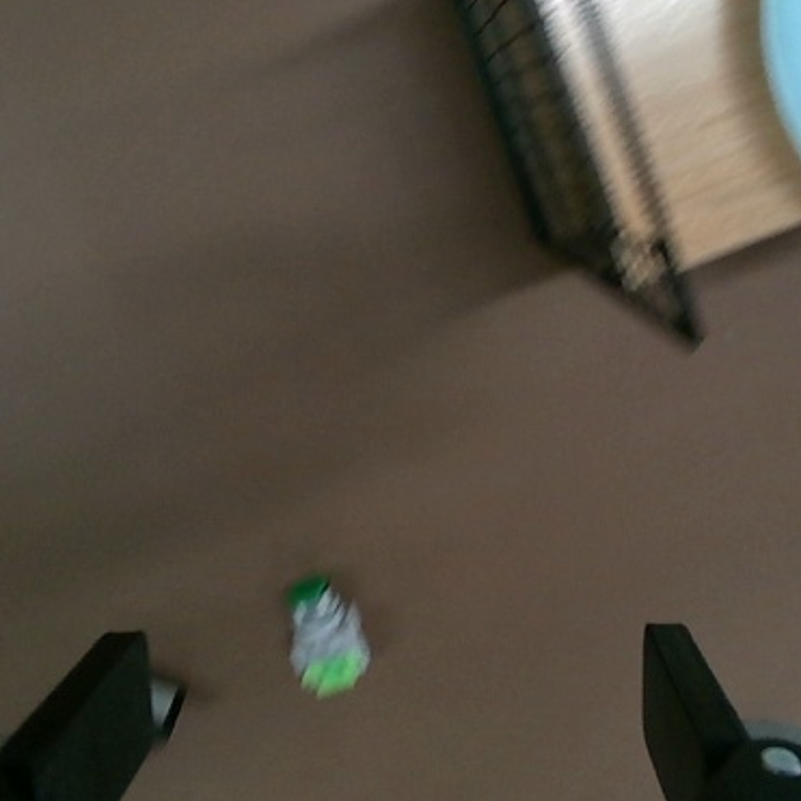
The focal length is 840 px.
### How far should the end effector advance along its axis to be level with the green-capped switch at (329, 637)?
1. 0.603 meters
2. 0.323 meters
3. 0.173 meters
2

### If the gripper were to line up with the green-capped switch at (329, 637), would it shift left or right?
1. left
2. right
1

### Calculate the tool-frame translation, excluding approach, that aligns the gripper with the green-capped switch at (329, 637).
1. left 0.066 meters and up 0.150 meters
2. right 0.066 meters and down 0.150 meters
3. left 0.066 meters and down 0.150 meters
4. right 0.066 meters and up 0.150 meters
3

